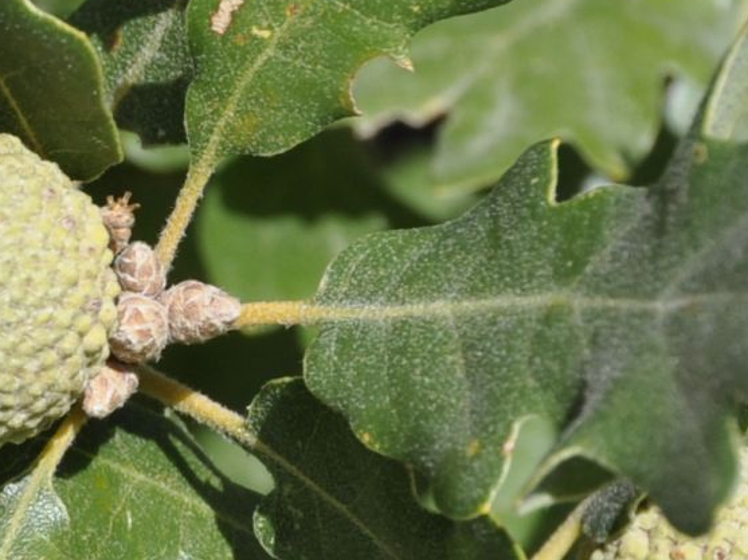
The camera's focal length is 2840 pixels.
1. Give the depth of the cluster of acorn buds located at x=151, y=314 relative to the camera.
15.4 cm
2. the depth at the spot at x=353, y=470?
15.1 cm
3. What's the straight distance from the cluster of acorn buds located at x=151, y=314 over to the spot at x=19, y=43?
1.7 cm
